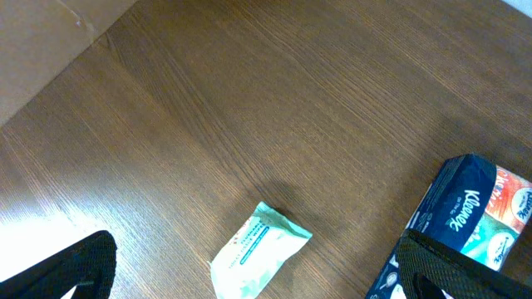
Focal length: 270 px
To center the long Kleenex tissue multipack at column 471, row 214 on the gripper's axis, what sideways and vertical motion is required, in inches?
7.8 inches right / 3.8 inches down
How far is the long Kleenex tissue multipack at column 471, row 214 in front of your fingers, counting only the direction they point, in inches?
5.3 inches
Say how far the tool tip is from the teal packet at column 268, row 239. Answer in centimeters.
20.3 centimeters
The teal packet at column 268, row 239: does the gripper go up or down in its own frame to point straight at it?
down
